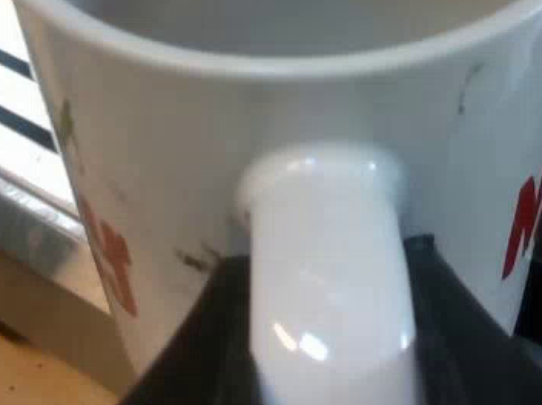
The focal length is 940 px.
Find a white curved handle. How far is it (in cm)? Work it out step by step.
Pixel: (332, 336)
Edge pixels: (251, 309), (410, 297)
Apparent span = √((410 − 251)² + (309 − 297)²) = 159 px
True span ≈ 1.5 cm
Depth = focal length × true span ÷ apparent span = 940 × 1.5 ÷ 159 = 8.9 cm
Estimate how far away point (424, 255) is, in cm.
10.1
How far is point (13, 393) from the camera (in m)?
0.251
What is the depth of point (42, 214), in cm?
22.4
